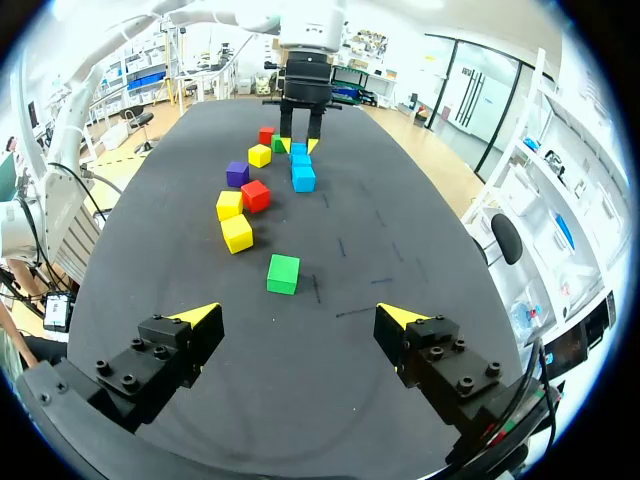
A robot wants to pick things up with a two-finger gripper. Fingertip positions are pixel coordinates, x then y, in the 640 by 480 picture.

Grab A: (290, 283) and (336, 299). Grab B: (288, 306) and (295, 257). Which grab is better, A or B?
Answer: B

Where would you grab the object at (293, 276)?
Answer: [[260, 275], [306, 283]]

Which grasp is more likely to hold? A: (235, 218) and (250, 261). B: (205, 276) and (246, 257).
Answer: A

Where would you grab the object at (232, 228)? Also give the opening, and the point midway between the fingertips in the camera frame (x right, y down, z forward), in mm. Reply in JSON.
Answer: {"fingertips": [[218, 246], [257, 232]], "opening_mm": 53, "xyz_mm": [-86, 8, 254]}

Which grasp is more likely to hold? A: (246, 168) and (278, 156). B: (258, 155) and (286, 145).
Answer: A

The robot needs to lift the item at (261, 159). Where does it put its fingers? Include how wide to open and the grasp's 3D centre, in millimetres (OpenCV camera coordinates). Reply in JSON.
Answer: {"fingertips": [[245, 166], [273, 154]], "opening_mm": 69, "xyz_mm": [-88, -138, 375]}

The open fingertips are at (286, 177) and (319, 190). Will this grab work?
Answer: Yes

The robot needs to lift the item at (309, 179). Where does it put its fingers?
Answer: [[286, 184], [317, 183]]

